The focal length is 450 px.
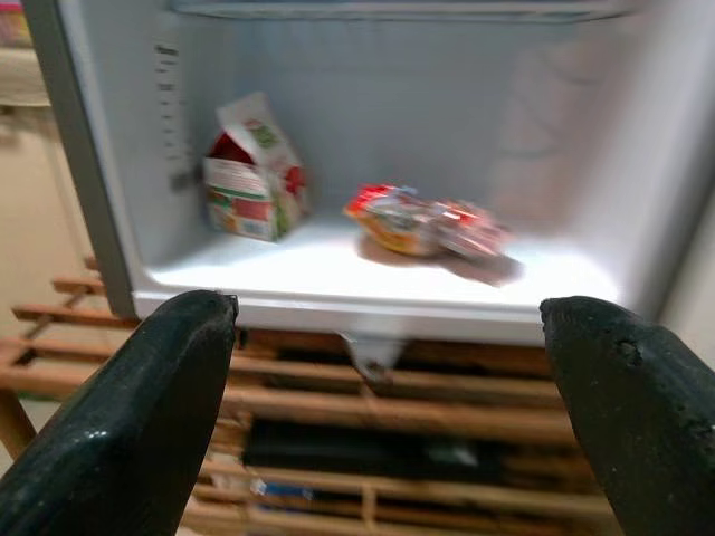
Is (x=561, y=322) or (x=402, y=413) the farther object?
(x=402, y=413)

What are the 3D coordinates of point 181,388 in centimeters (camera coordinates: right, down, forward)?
(-2.7, 1.9, 6.9)

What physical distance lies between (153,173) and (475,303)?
0.253m

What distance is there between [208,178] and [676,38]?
0.355 metres

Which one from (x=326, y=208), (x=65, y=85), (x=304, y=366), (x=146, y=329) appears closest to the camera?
(x=146, y=329)

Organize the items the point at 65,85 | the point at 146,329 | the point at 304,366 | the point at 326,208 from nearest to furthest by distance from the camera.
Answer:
the point at 146,329 → the point at 65,85 → the point at 304,366 → the point at 326,208

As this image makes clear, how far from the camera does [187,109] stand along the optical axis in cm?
35.7

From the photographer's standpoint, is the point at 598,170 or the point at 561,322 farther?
the point at 598,170

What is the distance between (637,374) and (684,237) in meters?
0.275

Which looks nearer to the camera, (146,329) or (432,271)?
(146,329)

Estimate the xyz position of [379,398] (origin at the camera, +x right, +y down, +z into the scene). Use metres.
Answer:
(0.016, 0.098, 0.328)

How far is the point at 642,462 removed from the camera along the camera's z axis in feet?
0.223

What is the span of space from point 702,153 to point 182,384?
1.036ft

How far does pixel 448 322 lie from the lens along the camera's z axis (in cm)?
33.0

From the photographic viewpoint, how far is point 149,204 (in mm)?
331

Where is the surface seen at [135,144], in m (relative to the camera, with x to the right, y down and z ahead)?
(-0.154, -0.083, 0.312)

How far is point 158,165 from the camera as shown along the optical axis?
0.333m

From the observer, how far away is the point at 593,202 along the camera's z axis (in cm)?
38.9

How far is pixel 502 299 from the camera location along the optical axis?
32.6cm

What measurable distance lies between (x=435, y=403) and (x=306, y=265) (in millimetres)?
141

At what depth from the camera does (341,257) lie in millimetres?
364

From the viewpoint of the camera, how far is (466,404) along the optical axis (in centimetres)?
31.9
